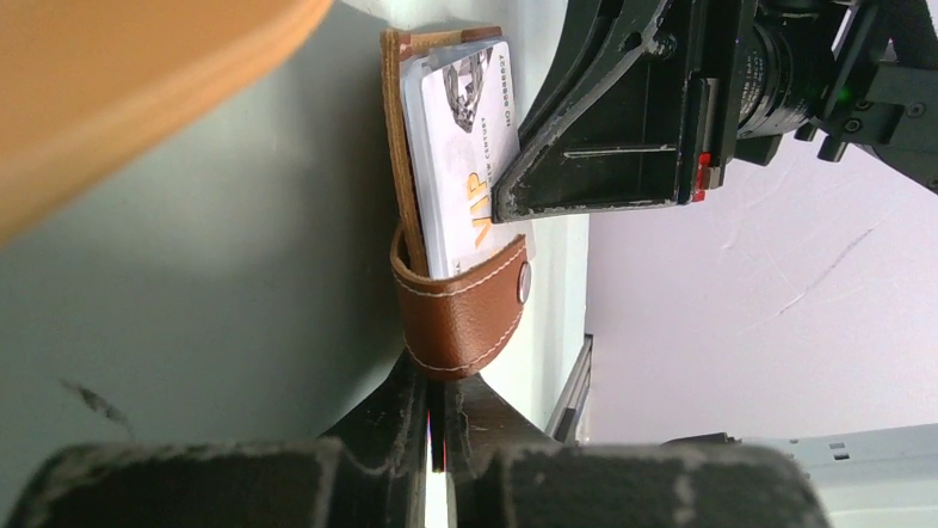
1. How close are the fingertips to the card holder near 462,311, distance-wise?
The fingertips are 43 mm from the card holder near 462,311.
